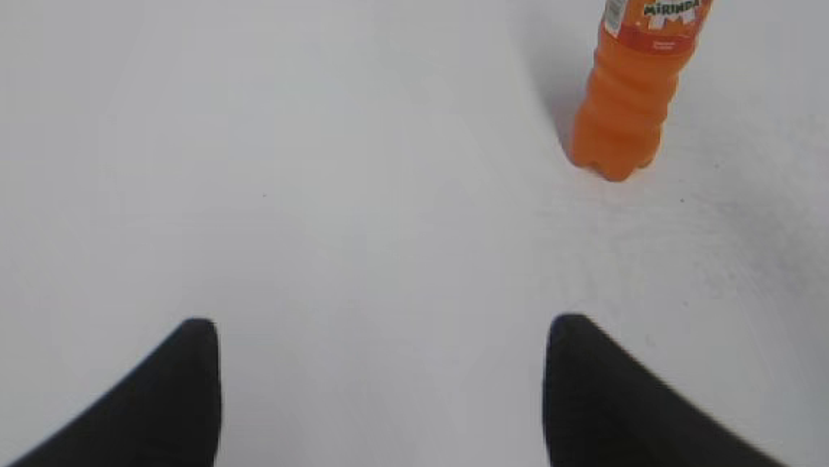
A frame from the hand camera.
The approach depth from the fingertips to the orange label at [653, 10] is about 32.5 cm.
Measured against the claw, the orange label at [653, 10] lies right.
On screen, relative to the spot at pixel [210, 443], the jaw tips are higher.
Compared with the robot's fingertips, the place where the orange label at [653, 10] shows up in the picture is higher.
